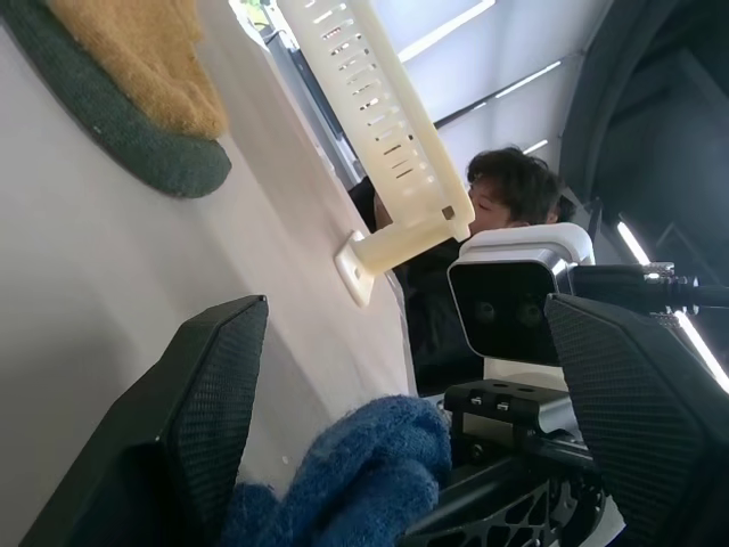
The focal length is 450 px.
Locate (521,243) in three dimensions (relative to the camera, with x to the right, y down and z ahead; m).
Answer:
(0.053, -0.011, 0.153)

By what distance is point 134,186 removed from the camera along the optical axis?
0.127 metres

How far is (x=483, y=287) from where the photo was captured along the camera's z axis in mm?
157

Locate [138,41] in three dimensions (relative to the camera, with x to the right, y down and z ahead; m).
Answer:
(-0.071, -0.074, 0.139)

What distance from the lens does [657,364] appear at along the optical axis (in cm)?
6.7

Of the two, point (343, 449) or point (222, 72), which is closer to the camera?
point (343, 449)

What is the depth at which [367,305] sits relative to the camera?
0.340 metres

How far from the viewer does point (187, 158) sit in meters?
0.150

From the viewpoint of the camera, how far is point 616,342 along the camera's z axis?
2.96 inches

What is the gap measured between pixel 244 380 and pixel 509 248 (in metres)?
0.104

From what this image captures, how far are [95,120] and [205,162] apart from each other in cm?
4.7

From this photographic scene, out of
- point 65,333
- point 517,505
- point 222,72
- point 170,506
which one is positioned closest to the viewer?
point 170,506

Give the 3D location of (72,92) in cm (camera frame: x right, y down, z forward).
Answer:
(-7.5, -4.7, 11.3)

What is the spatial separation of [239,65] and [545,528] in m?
0.348

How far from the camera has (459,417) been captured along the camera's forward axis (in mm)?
156

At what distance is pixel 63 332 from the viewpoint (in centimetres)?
8.1

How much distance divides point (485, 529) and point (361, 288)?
0.248m

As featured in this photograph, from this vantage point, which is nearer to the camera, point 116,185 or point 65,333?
point 65,333

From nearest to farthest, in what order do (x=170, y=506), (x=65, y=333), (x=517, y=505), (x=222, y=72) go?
(x=170, y=506), (x=65, y=333), (x=517, y=505), (x=222, y=72)

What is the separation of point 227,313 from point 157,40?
4.88 inches

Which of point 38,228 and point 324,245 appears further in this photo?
point 324,245

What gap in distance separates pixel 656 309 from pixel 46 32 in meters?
0.180

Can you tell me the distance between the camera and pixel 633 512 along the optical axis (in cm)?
6.9
